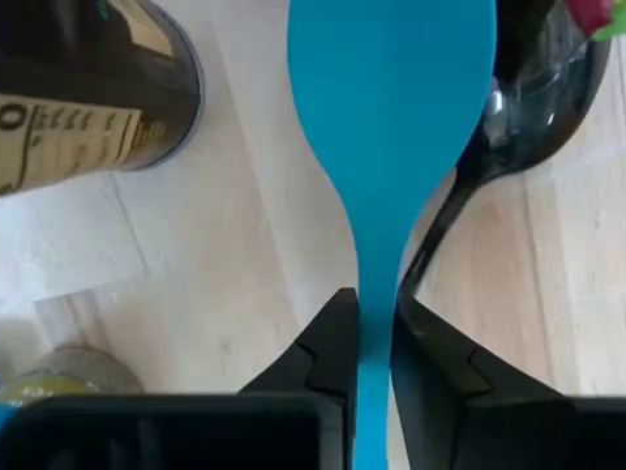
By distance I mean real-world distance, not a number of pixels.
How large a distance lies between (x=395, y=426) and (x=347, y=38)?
0.412 feet

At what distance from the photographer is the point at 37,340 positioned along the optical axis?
0.501ft

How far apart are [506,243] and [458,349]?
71mm

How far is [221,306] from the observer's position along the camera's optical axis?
14.3cm

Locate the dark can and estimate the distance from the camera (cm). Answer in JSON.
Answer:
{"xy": [48, 90], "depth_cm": 6.9}

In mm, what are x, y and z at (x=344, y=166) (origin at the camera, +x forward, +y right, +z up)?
(83, 6, 13)

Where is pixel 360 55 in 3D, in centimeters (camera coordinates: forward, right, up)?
(7.7, 0.9, 3.3)

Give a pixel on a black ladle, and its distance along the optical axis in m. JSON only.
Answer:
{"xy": [531, 97], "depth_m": 0.099}

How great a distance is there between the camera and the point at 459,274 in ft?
0.436

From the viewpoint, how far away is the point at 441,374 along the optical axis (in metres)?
0.064

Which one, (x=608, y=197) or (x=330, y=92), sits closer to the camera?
(x=330, y=92)

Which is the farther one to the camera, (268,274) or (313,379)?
(268,274)

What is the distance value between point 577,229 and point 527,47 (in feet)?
0.204

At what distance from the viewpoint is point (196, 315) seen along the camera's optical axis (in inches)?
5.70

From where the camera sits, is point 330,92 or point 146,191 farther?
point 146,191

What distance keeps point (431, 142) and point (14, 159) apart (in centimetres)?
7.1

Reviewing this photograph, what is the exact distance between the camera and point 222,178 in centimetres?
13.2

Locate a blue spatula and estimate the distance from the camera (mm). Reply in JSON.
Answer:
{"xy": [384, 118], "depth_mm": 80}

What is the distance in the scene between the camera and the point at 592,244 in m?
0.126

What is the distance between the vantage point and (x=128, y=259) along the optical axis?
142mm
